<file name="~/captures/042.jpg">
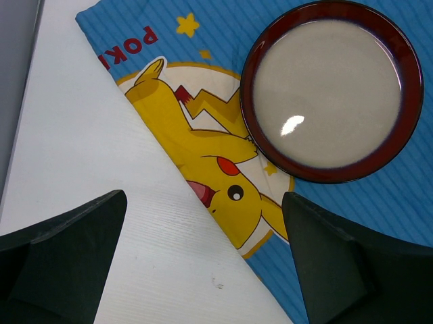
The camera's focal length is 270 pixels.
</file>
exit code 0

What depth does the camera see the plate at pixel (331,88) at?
30.4 centimeters
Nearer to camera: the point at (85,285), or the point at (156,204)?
the point at (85,285)
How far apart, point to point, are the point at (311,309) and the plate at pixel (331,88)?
26.6 centimeters
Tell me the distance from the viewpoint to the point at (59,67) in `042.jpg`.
31.9 centimeters
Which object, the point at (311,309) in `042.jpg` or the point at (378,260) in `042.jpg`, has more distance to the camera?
the point at (311,309) in `042.jpg`
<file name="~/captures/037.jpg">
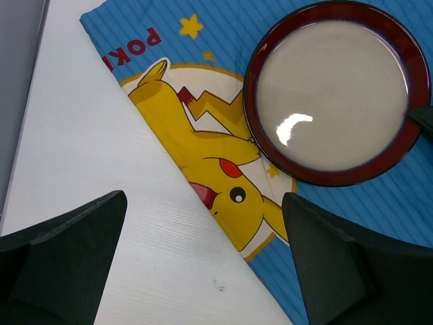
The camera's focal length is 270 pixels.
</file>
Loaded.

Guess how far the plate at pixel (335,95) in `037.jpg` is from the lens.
30.2 centimeters
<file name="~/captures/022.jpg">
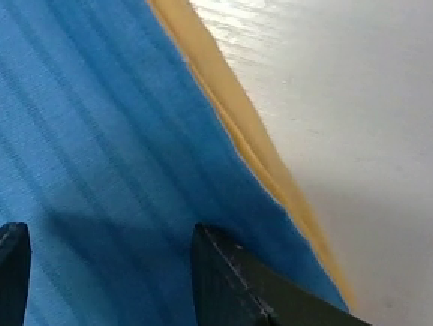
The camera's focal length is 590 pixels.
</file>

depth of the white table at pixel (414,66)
13.9 centimeters
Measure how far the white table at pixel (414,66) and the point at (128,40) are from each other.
6.5 centimeters
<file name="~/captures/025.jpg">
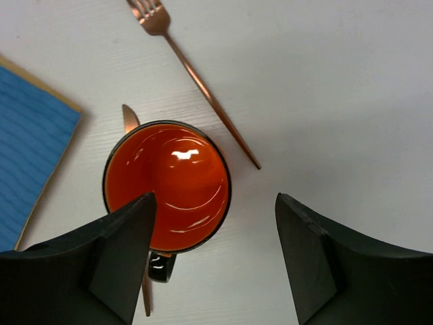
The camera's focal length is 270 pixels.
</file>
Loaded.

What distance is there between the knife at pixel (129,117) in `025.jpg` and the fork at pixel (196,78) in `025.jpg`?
7.5 centimeters
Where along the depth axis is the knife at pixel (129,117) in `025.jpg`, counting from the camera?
25.7 centimeters
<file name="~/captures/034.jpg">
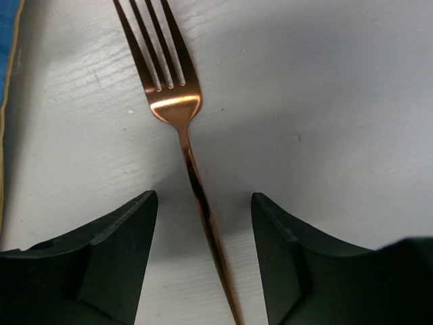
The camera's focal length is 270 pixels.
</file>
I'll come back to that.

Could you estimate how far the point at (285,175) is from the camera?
14.4 centimeters
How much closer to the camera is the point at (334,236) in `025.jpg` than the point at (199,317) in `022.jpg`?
5.4 centimeters
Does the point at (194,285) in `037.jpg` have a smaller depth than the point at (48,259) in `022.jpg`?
nope
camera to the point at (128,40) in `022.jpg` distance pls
14.0 centimeters
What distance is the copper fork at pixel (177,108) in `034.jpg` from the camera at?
12.9 centimeters
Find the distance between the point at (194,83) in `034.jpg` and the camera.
12.6 centimeters
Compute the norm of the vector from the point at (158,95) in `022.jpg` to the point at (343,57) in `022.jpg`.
4.3 centimeters
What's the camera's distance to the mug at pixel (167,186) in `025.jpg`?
25.8 centimeters
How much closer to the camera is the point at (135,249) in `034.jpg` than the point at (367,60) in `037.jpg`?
19.0 centimeters
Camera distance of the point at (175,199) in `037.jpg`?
32.1 centimeters
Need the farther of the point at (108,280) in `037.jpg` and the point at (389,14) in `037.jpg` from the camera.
the point at (108,280) in `037.jpg`
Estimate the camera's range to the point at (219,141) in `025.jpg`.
25.4 centimeters
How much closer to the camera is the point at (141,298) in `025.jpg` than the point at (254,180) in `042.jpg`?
4.6 centimeters
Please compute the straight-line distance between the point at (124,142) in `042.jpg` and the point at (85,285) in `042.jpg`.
23.6 centimeters
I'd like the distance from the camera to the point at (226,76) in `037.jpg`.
31.2 centimeters
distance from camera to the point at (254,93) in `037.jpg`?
30.2 centimeters
